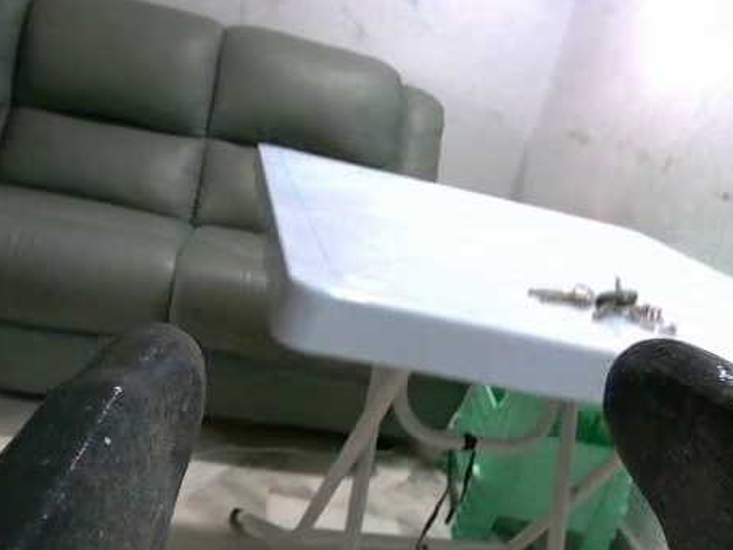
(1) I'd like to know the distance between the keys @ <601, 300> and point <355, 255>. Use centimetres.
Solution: 22.6 cm
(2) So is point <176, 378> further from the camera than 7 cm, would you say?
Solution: Yes
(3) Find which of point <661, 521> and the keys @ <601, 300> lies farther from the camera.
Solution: The keys @ <601, 300>
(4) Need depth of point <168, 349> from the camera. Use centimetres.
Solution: 9.2 cm
